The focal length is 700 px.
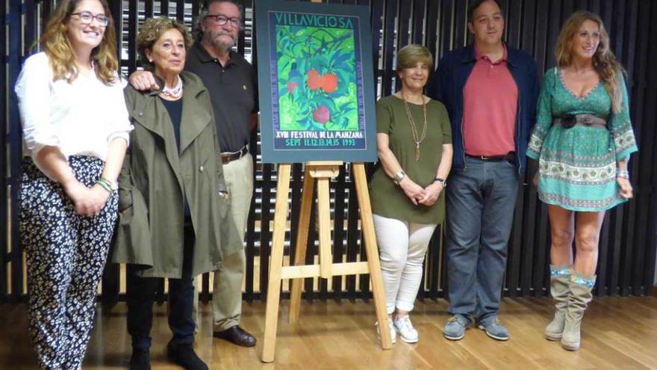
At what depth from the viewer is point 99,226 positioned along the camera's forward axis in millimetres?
2547

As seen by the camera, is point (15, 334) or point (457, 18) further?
point (457, 18)

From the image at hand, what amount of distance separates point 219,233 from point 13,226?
63.7 inches

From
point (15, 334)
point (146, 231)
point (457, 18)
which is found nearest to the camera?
point (146, 231)

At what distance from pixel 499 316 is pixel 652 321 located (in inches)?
34.4

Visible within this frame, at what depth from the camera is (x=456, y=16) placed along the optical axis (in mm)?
4078

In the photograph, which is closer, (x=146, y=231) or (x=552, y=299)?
(x=146, y=231)

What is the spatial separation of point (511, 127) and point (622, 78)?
0.58 m

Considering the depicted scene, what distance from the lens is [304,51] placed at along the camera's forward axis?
3271mm

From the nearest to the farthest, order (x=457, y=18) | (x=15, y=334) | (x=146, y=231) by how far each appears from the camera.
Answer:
(x=146, y=231), (x=15, y=334), (x=457, y=18)

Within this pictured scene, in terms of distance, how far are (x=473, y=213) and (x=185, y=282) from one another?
1.52m

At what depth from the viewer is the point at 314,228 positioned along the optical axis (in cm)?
429

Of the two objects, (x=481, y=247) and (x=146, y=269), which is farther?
(x=481, y=247)

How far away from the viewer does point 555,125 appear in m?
3.46

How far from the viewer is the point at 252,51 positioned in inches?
153

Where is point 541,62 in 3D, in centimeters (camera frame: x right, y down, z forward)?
(128, -74, 418)

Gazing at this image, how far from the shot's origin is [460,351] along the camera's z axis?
3.35 metres

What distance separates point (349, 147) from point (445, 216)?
0.77 m

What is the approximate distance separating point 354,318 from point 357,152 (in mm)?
1052

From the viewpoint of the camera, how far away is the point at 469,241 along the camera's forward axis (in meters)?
3.59

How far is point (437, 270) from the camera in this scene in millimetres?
4242

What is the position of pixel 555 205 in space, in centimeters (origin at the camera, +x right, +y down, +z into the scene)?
(113, 10, 346)

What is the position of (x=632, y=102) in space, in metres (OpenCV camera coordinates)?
(1.90, -0.52, 4.35)
